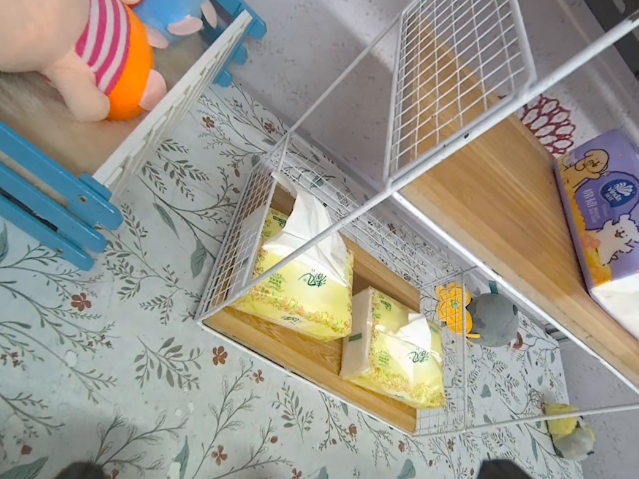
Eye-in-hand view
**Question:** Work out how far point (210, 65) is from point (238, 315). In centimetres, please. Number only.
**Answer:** 22.5

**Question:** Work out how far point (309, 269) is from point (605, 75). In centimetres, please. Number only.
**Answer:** 43.8

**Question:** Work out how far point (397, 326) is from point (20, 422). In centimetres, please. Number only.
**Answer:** 34.7

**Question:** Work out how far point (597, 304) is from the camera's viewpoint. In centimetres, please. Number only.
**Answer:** 32.1

